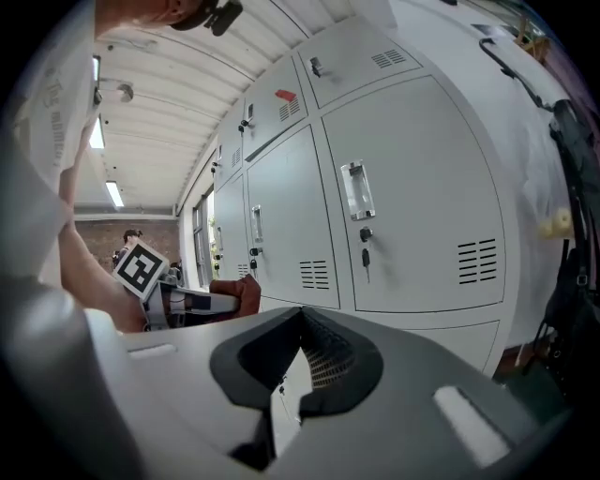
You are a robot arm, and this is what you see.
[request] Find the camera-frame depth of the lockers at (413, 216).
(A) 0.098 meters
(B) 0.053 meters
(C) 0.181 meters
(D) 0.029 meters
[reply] (C) 0.181 meters
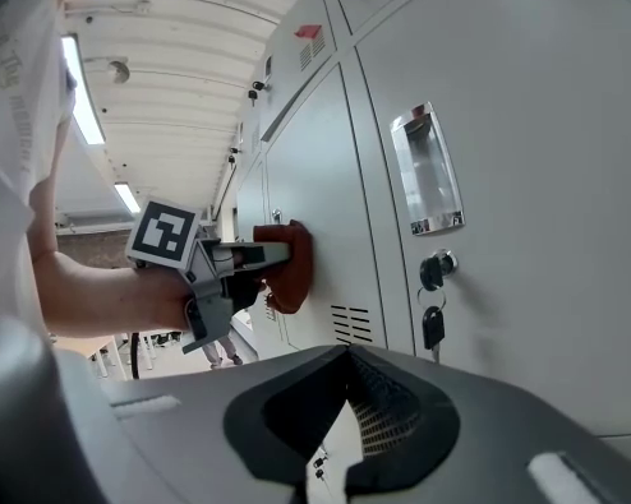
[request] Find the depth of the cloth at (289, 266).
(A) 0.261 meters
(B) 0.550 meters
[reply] (A) 0.261 meters
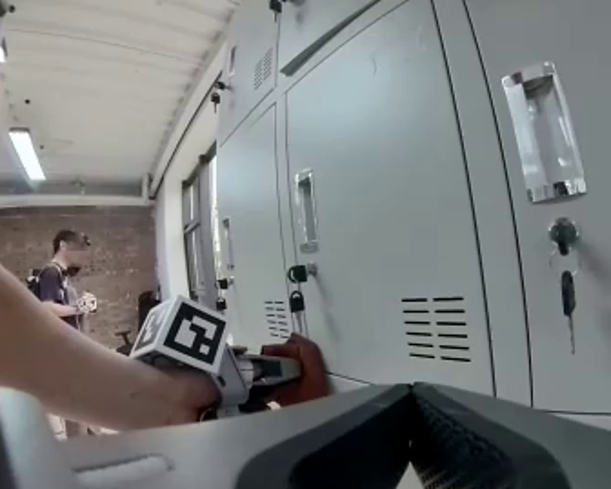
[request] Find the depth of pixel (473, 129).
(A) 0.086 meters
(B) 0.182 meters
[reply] (B) 0.182 meters
